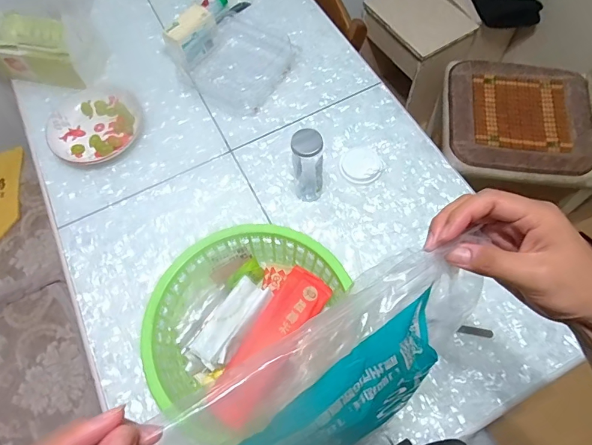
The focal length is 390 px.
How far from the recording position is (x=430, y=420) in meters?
0.609

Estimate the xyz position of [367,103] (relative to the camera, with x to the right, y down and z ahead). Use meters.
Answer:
(0.161, -0.268, 0.873)

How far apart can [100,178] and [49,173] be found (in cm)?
10.8

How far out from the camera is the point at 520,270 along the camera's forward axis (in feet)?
0.904

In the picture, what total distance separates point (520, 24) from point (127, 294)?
5.134ft

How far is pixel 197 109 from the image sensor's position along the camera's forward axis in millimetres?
889

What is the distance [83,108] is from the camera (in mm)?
872

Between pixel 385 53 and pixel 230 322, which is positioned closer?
pixel 230 322

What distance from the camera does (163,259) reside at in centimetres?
74.7

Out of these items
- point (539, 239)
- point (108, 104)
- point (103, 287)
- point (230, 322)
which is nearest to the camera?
point (539, 239)

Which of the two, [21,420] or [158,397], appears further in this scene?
[21,420]

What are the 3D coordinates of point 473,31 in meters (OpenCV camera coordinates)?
(0.625, -0.671, 1.367)

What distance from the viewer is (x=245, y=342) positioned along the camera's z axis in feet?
1.999

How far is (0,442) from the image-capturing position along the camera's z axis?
889mm

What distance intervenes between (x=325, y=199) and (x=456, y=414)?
434mm

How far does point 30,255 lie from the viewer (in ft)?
3.543

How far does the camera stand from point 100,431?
0.191 m

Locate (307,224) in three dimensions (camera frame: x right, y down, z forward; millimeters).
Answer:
(23, 4, 765)

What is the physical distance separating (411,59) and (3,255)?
1438 mm

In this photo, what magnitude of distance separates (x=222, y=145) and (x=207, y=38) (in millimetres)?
310

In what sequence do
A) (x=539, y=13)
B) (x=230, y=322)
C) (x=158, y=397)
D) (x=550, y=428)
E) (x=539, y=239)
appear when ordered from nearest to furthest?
(x=539, y=239), (x=158, y=397), (x=230, y=322), (x=550, y=428), (x=539, y=13)

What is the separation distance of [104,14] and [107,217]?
0.561 meters

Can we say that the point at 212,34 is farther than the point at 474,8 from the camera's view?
No
